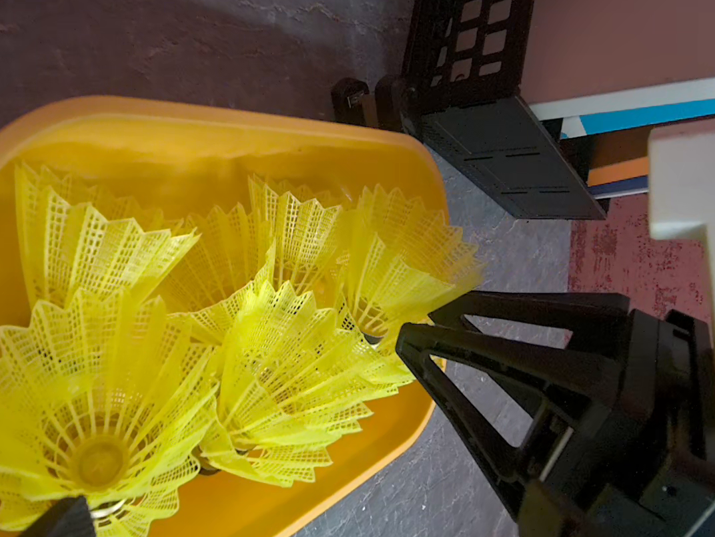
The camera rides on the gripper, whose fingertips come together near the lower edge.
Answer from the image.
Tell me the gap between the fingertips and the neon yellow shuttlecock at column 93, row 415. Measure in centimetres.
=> ~7.7cm
